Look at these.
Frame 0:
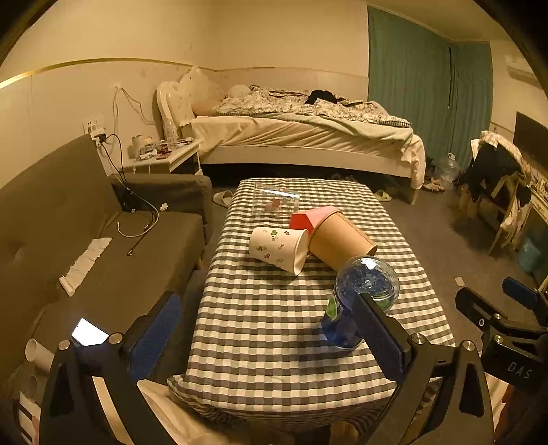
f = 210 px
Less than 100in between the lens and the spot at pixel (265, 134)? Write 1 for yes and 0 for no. 1
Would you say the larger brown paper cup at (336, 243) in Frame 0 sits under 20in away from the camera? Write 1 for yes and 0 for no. 1
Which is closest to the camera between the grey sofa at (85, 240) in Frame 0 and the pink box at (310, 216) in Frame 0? pink box
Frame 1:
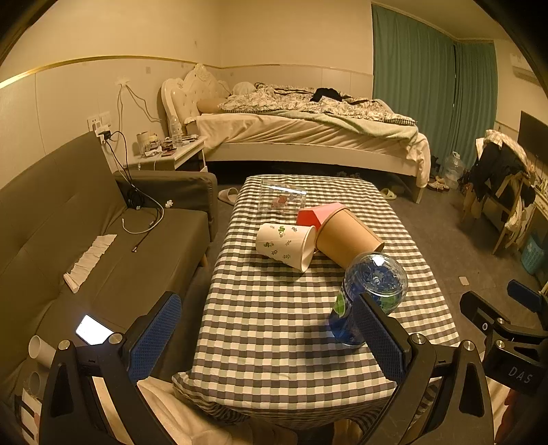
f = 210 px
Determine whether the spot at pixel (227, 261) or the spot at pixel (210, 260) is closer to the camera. spot at pixel (227, 261)
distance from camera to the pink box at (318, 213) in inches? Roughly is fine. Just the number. 14
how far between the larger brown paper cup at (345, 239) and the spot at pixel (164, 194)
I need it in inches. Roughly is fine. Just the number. 33
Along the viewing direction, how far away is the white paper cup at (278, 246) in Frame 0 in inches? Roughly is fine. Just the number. 12
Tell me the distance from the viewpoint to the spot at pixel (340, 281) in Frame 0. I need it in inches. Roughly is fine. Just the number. 8
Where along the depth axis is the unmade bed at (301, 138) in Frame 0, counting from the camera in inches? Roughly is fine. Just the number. 54
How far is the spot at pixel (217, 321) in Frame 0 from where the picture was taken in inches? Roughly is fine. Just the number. 11
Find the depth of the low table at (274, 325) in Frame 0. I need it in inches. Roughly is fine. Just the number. 10
